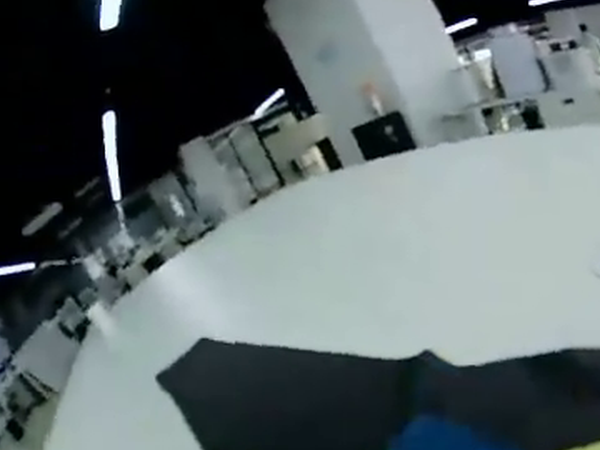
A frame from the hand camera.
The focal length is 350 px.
Prompt: Depth of the point at (x=440, y=394) from the viewer?
A: 28.8 cm
B: 17.1 cm
Response: B

Prompt: The point at (x=205, y=269) vs the point at (x=360, y=252): is the first one farther from the camera?
A: Yes
B: No
Response: A

Prompt: What's the distance from my viewpoint to the point at (x=195, y=379)?
A: 10.4 cm
B: 18.8 cm
C: 34.0 cm
Response: C

Prompt: Say whether the point at (x=402, y=79) sits closer to the lens than the point at (x=352, y=389) does.
A: No
B: Yes
Response: A

Prompt: camera to the point at (x=440, y=79) distance pls
A: 173.4 cm
B: 262.2 cm
C: 396.6 cm
D: 599.7 cm
Response: B

Prompt: What's the spatial distance between the point at (x=360, y=252) and the point at (x=205, y=269)?
A: 35.5 cm
B: 53.5 cm
Response: B

